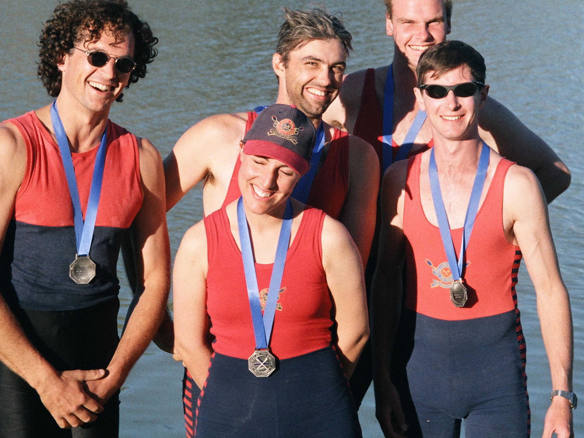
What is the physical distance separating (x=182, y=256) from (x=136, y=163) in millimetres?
618

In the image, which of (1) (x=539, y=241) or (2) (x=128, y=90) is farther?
(2) (x=128, y=90)

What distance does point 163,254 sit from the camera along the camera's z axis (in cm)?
373

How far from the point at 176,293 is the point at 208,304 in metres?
0.15

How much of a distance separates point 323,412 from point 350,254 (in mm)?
627

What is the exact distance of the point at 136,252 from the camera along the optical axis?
373cm

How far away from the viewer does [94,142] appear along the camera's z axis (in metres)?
3.53

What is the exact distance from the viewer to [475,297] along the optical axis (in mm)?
3558

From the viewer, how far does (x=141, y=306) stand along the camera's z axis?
3667 mm

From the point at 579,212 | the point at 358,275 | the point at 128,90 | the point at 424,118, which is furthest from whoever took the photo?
the point at 128,90

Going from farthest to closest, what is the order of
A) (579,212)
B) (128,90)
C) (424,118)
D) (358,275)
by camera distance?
(128,90)
(579,212)
(424,118)
(358,275)

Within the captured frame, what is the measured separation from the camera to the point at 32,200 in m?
3.34

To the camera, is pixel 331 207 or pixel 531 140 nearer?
pixel 331 207

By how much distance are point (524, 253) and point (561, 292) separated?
0.23 m

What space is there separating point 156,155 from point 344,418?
4.74 feet

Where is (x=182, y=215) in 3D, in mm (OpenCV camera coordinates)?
(-1282, -40, 9376)

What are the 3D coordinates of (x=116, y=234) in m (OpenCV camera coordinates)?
(-0.77, 0.07, 3.51)

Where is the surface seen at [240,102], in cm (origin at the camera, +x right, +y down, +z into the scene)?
(-86, -195, 1337)

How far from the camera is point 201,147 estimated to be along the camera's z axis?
3.78 metres

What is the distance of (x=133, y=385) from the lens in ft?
21.2

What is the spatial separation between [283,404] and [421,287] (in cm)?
91

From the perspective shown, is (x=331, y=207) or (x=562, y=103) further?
(x=562, y=103)

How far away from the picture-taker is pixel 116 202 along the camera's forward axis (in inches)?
137
